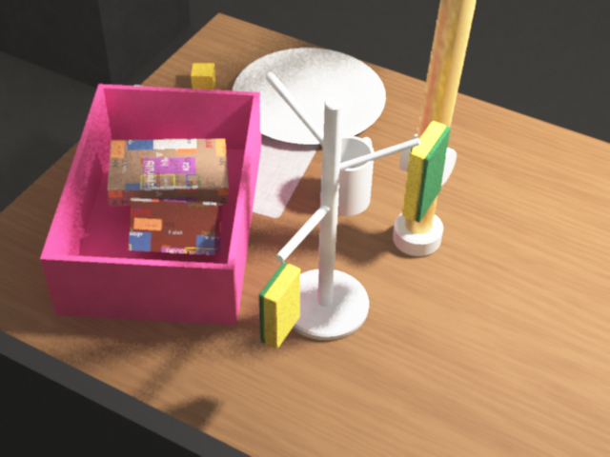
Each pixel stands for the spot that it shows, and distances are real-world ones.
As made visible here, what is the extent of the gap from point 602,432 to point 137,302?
25.56 inches

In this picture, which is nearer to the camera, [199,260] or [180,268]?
[180,268]

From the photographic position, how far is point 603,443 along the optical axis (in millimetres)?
1267

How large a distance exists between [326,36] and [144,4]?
0.572 m

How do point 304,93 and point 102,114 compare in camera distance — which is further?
point 304,93

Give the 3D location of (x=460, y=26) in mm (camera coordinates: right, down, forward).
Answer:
(195, -254, 1227)

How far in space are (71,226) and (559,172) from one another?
0.792m

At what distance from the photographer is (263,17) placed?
3.067m

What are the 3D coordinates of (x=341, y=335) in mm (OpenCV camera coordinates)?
(51, 150, 1373)

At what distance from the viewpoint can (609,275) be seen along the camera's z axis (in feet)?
4.815

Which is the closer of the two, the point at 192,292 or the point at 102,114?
the point at 192,292

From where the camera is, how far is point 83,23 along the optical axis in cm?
265.2

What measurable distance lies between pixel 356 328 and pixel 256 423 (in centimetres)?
20.6

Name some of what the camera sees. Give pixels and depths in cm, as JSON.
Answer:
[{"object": "book", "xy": [168, 170], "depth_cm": 148.4}]

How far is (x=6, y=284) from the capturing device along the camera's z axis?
144.0cm

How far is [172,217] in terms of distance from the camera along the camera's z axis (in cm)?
141.8

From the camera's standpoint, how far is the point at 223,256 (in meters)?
1.479

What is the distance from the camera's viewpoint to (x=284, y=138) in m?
1.643
